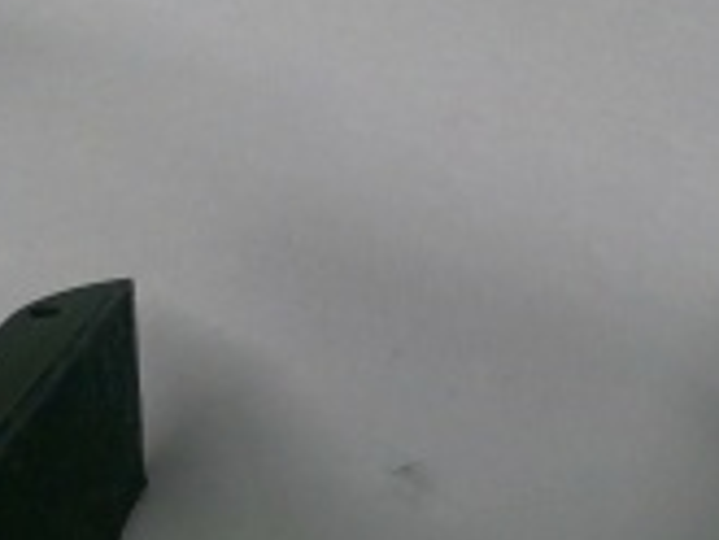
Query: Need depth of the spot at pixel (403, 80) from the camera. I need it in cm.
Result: roughly 13.1 centimetres
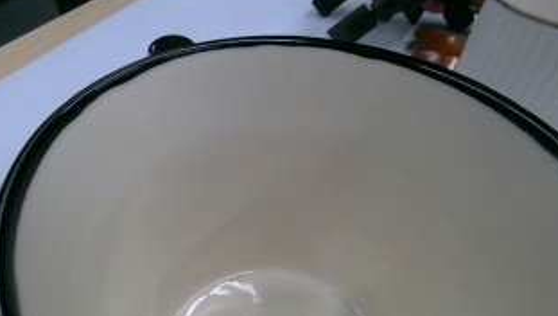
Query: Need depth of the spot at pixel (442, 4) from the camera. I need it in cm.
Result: roughly 37.8 centimetres
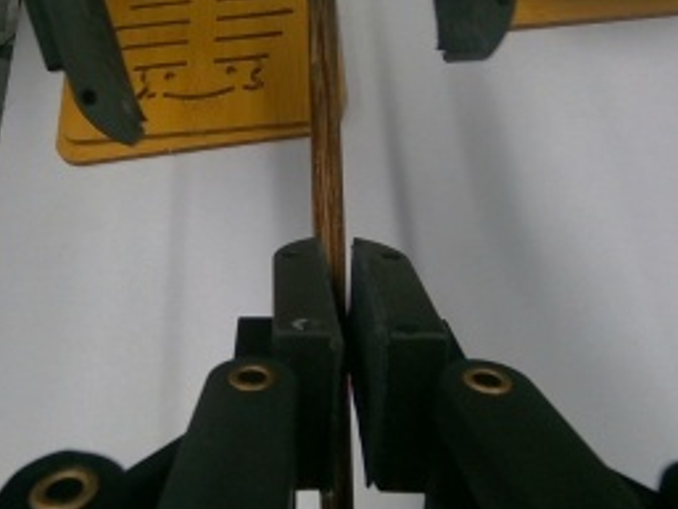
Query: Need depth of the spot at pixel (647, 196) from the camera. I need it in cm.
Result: roughly 25.7 centimetres
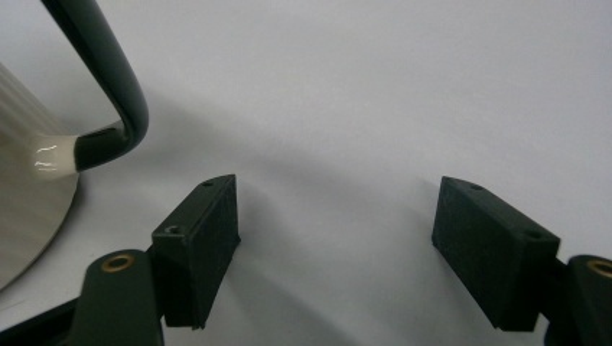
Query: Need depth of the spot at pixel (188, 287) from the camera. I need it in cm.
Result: roughly 6.2 centimetres
